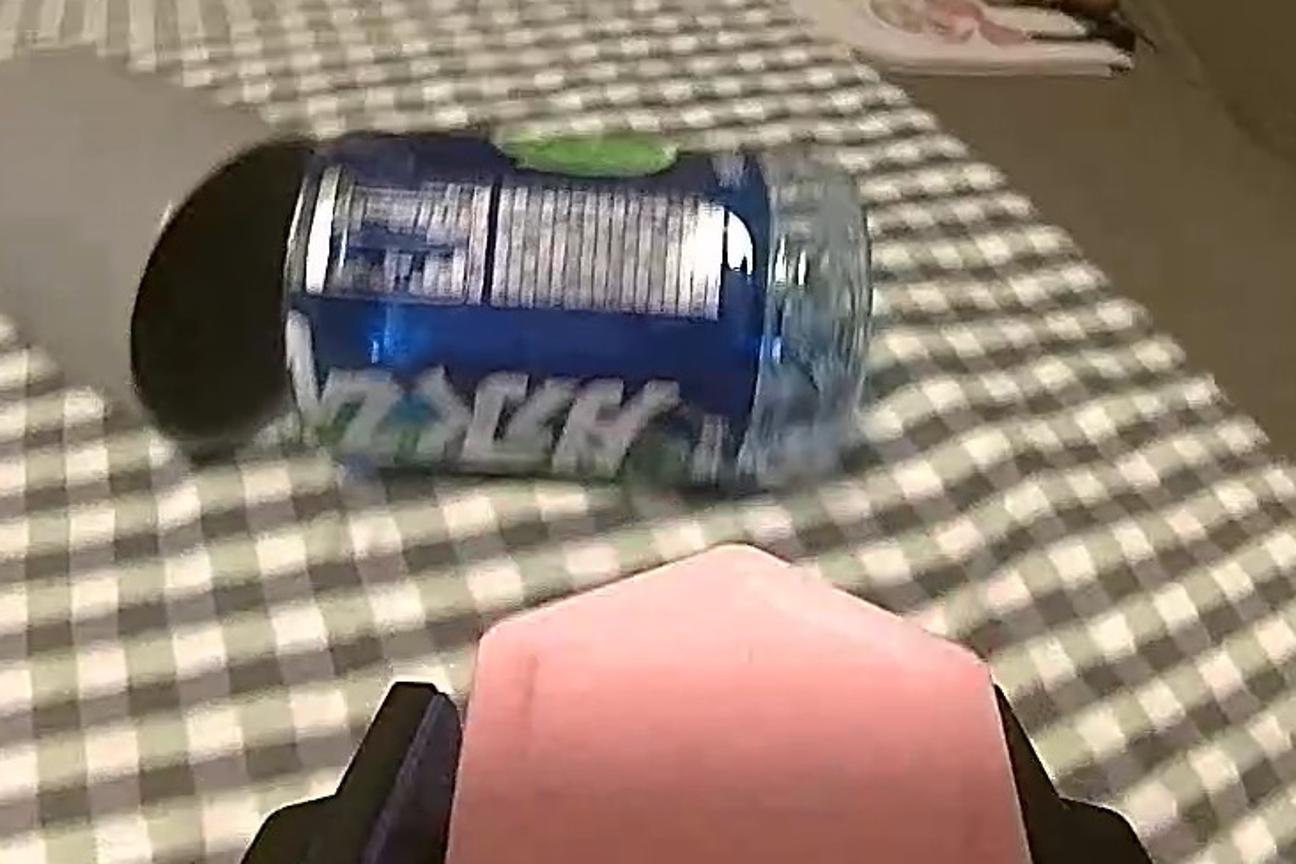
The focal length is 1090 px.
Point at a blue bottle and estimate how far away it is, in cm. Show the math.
Pixel: (540, 305)
Endpoints: (283, 286), (866, 325)
Apparent span = sqrt((866 - 283)^2 + (325 - 286)^2) = 584 px
Physical span ≈ 11.0 cm
Distance = focal length * physical span / apparent span = 1090 * 11.0 / 584 = 20.5 cm
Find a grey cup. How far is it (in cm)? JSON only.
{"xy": [108, 209], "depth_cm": 18.5}
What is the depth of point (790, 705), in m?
0.105
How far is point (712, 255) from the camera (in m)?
0.197
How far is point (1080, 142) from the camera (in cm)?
87.3
